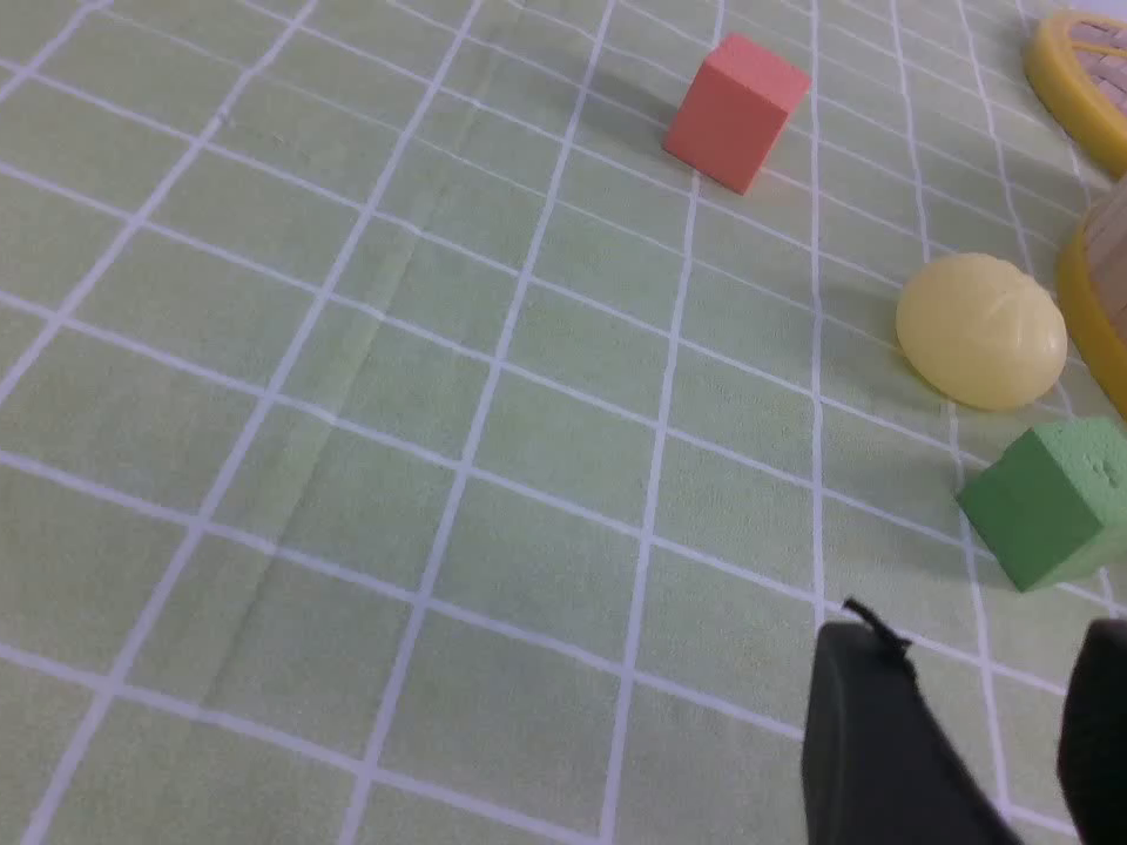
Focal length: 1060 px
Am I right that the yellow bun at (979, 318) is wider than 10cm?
nope
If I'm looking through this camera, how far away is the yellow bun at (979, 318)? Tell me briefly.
About 33.0cm from the camera.
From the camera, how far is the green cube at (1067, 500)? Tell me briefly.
Maybe 28.3cm.
